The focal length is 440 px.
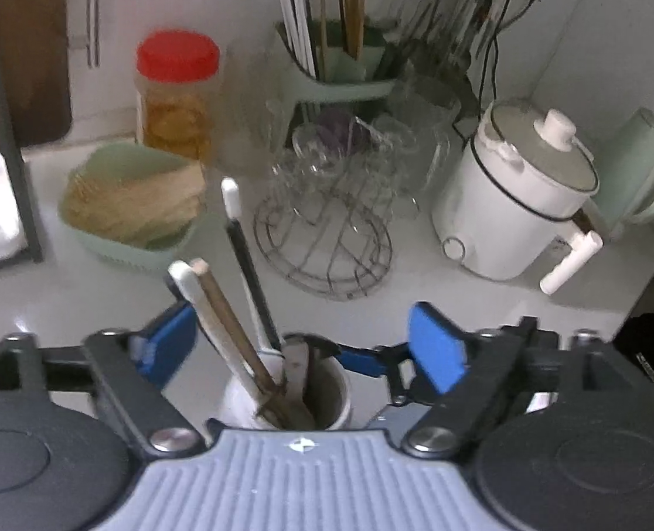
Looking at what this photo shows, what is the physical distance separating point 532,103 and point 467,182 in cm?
73.5

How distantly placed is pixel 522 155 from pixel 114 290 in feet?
1.488

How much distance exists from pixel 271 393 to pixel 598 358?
0.661 ft

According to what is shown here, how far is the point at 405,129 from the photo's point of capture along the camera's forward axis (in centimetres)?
48.8

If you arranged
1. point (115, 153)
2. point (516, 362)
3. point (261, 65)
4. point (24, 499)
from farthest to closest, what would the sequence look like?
point (261, 65), point (115, 153), point (516, 362), point (24, 499)

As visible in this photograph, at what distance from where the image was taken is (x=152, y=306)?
1.337 ft

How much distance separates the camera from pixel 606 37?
0.807 metres

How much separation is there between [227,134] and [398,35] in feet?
0.947

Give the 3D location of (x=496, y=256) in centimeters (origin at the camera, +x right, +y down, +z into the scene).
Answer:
(21.7, -0.7, 53.5)

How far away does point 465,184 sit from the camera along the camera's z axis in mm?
521

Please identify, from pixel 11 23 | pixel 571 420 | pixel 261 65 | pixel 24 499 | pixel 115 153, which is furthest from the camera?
pixel 261 65

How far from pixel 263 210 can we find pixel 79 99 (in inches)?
10.67

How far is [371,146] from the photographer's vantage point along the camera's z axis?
1.558 ft

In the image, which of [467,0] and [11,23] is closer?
[11,23]

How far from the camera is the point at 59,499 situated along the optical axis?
0.044m

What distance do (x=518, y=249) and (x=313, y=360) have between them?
350mm

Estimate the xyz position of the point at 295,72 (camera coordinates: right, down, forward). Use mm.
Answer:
(-36, -224, 478)

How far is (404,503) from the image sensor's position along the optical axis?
5.2 cm

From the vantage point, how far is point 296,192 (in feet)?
1.482

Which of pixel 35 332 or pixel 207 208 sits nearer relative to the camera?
pixel 35 332

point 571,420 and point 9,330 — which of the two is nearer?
point 571,420

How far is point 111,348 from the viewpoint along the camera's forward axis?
0.294 feet

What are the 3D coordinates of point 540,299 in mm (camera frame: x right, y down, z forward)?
(310, 57, 586)
